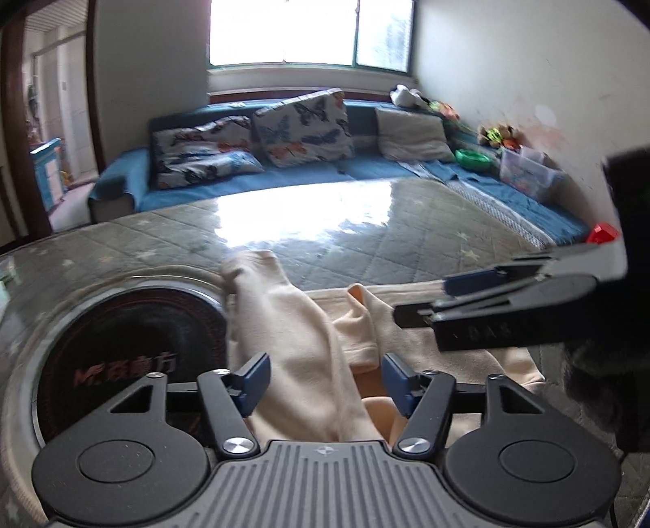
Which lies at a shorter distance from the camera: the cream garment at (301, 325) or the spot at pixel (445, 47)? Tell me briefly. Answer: Should be the cream garment at (301, 325).
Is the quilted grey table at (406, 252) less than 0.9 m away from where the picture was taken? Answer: Yes.
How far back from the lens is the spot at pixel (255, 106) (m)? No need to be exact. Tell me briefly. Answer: I'd say 1.6 m.
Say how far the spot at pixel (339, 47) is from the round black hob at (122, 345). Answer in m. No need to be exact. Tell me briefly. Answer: 3.1 m or so.
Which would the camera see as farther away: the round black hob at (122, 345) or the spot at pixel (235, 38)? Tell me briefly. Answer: The spot at pixel (235, 38) sits farther back.
